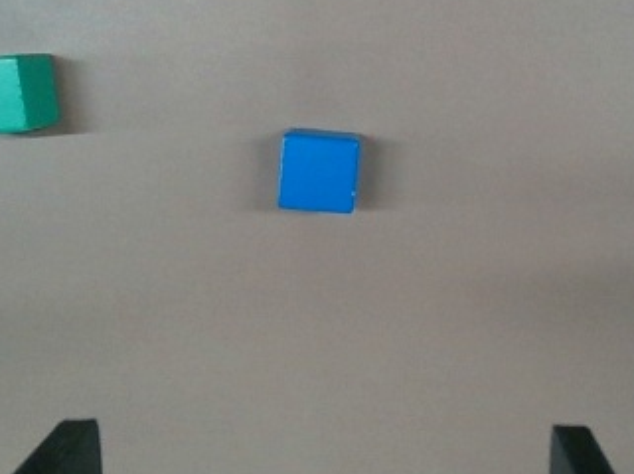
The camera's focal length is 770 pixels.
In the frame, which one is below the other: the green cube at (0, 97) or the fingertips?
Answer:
The fingertips appear below the green cube at (0, 97) in the frame.
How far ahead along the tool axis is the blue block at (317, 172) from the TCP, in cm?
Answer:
The axial distance from the jaws to the blue block at (317, 172) is 33.9 centimeters.
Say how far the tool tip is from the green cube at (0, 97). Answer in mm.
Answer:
Distance from the claw tips to the green cube at (0, 97) is estimated at 422 millimeters.
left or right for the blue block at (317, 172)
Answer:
Horizontally, the blue block at (317, 172) is offset from the gripper to the left.
